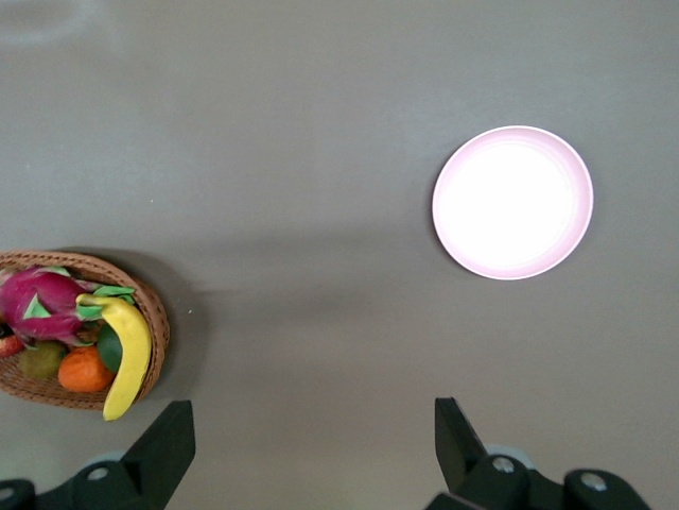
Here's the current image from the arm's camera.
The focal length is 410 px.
Question: Would you mind estimating how wide the pink plate at (512, 191) is in cm? Reply in plain English.
Answer: The breadth of the pink plate at (512, 191) is about 19.8 centimeters.

Question: Distance from the wicker basket at (83, 266) to the banana at (123, 318) in cm? Reply in plain English.
Answer: Straight-line distance, the banana at (123, 318) to the wicker basket at (83, 266): 10.8 centimeters.

Question: the depth at the pink plate at (512, 191) in cm? Reply in plain English.
Answer: The pink plate at (512, 191) has a depth from the camera of 53.8 centimeters.

